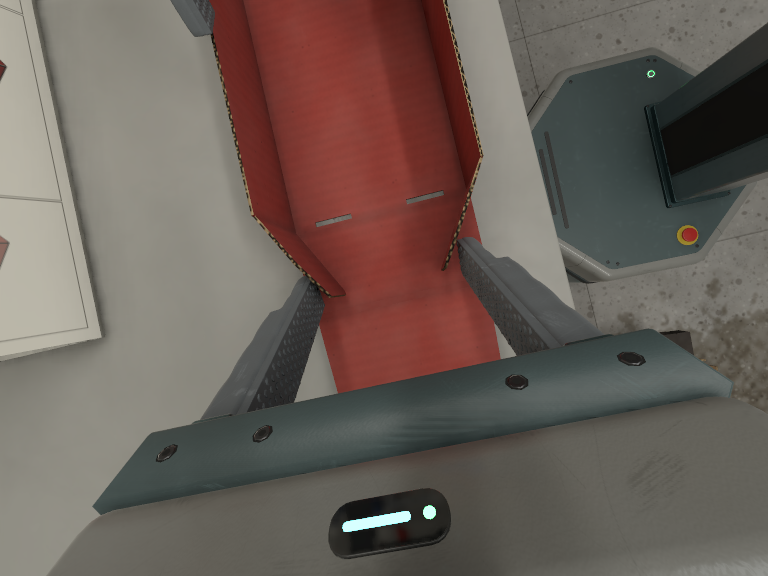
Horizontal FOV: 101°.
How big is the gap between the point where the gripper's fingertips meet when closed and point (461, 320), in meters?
0.067

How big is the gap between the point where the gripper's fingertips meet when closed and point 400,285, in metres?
0.030

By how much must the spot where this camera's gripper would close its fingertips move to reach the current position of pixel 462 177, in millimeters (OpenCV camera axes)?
(54, -71, 24)

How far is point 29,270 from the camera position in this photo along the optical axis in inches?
8.91

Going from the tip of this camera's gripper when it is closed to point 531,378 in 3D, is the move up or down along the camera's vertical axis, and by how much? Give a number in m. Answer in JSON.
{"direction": "down", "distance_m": 0.029}

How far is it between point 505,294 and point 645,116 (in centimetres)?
97.7

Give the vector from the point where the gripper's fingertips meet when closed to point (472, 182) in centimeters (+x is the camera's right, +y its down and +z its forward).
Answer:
(4.6, -4.8, -3.4)

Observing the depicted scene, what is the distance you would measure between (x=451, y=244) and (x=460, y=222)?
1.4cm

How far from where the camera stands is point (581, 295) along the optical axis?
1.039 metres

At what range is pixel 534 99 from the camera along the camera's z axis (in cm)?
105.3

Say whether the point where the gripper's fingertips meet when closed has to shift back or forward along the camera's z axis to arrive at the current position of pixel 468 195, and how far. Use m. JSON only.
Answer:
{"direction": "back", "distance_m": 0.033}

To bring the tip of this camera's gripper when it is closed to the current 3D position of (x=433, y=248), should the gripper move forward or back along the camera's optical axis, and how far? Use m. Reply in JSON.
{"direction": "forward", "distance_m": 0.025}

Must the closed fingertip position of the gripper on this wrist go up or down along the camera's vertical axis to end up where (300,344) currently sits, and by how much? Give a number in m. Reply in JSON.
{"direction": "down", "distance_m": 0.037}

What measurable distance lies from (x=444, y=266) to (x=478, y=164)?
59 mm

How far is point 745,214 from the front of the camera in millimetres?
1000

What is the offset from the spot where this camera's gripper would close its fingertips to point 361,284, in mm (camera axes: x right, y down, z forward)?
(-19, 7, 30)

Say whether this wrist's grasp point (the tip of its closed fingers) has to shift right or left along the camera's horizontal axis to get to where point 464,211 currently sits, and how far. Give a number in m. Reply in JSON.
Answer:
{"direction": "right", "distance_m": 0.042}

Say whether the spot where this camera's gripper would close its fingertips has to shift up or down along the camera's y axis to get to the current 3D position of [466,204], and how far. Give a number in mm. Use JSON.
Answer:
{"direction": "up", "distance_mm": 37}

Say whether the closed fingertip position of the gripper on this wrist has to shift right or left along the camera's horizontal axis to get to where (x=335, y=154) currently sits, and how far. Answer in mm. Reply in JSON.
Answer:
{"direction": "left", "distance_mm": 39}

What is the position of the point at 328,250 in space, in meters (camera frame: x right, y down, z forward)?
(-0.042, -0.028, 0.240)
